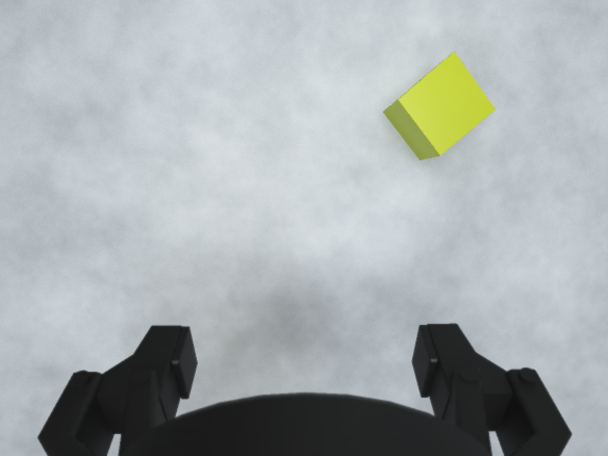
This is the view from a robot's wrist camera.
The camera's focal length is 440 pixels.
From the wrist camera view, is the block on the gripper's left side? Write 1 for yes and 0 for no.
0
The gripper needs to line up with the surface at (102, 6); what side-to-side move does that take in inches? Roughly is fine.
6 inches left, roughly.
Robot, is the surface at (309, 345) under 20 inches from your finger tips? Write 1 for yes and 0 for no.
1
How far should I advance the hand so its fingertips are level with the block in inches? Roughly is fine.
8 inches along the approach axis.
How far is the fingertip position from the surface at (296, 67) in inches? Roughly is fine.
That's about 10 inches.
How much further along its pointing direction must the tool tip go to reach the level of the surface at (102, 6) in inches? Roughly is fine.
11 inches forward.
